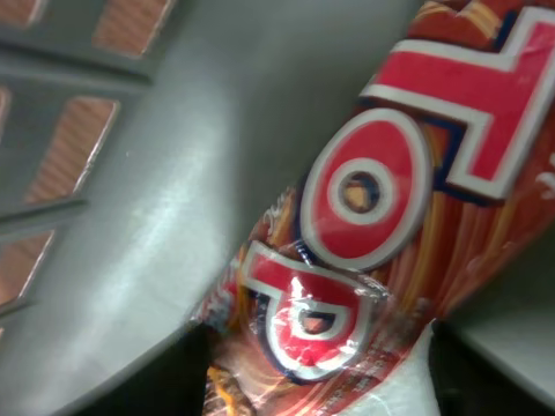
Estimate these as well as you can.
From the camera's viewpoint, the closer of the surface at (139, 132) and the surface at (396, 82) is the surface at (396, 82).
As the crow flies, the surface at (285, 140) to the surface at (396, 82) is 33 millimeters.
In the real scene, the surface at (289, 354) and the surface at (362, 71) are separated by 67 millimeters, point to point.
The surface at (362, 71) has a depth from the camera of 83 millimeters.
By my estimate, the surface at (289, 354) is 88 millimeters from the camera.
The estimated depth of the surface at (294, 231) from the camera is 77 millimeters.
In the real scene, the surface at (294, 231) and the surface at (139, 132) are separated by 48 millimeters, point to point.
